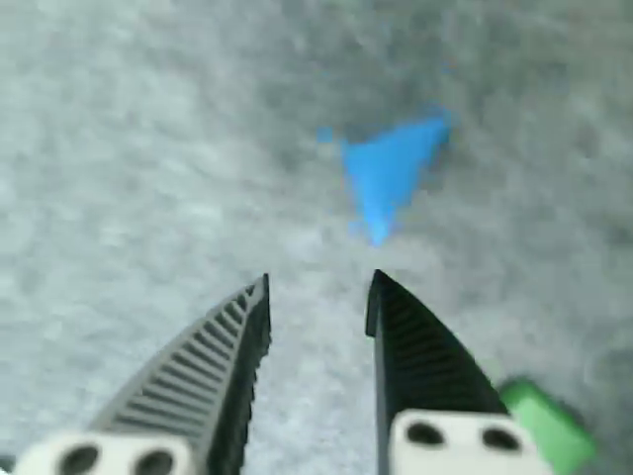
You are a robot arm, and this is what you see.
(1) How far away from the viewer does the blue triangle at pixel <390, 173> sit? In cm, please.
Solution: The blue triangle at pixel <390, 173> sits about 14.5 cm away.
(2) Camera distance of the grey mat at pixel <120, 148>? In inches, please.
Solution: 6.2 in from the camera.
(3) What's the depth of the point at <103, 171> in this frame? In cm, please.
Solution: Its depth is about 16.1 cm.
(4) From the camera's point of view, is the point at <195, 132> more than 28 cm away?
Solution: no
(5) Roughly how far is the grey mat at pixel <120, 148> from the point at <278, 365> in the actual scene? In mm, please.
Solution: Somewhere around 99 mm.
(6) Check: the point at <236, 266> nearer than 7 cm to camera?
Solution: no
